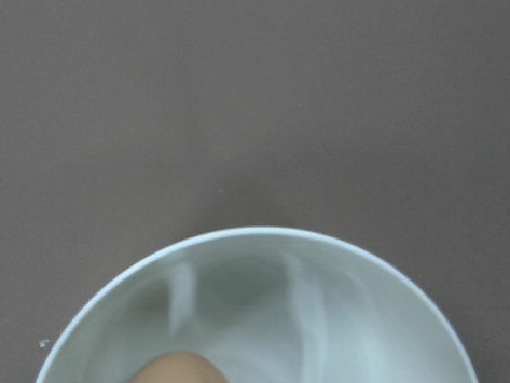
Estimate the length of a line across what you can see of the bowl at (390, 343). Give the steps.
Actual size ≈ 10.9 cm
Edge pixels: (67, 327), (451, 327)
Size in pixels = 451 − 67 = 384 px
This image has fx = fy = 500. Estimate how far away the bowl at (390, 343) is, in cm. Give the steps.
Distance from the camera = focal length × actual size ÷ size in pixels = 500 × 10.9 ÷ 384 = 14.2 cm
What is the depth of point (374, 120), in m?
0.177
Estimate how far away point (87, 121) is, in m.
0.173
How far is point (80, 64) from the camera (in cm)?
17.3
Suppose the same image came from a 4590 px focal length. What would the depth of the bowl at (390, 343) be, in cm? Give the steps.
Distance from the camera = focal length × actual size ÷ size in pixels = 4590 × 10.9 ÷ 384 = 130.3 cm
